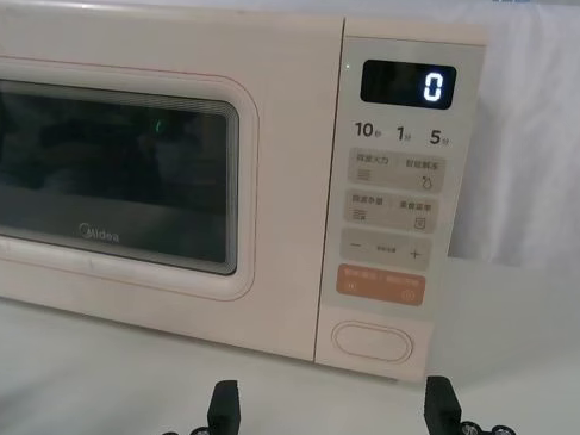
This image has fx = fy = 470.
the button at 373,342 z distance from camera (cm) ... 32.9
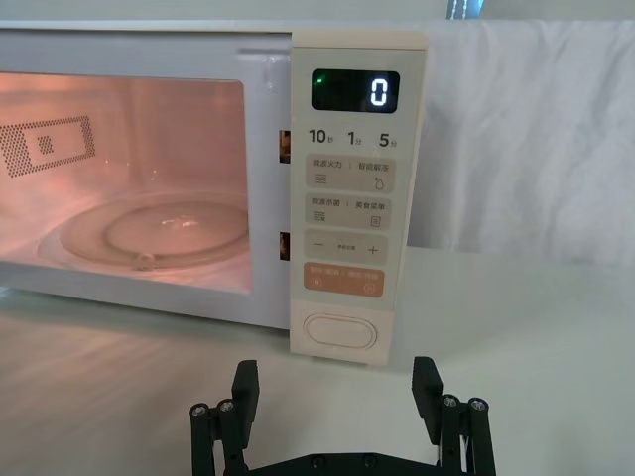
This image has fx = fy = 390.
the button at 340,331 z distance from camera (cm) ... 30.4
